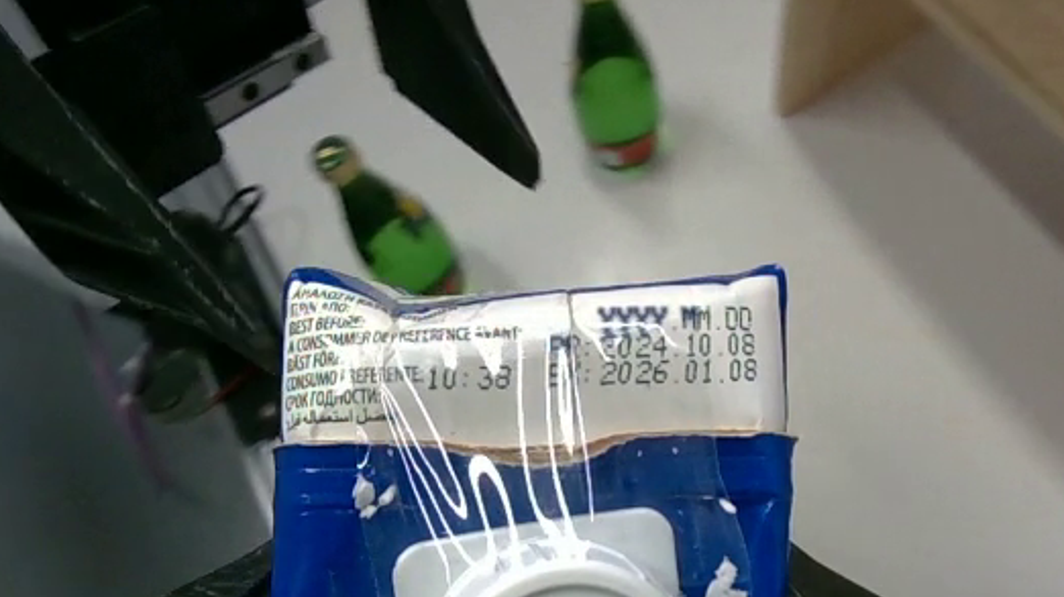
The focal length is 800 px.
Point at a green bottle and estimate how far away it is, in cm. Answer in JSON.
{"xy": [404, 245], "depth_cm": 56.5}
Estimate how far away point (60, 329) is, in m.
0.727
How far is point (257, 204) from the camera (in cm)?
72.6
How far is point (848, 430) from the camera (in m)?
0.570
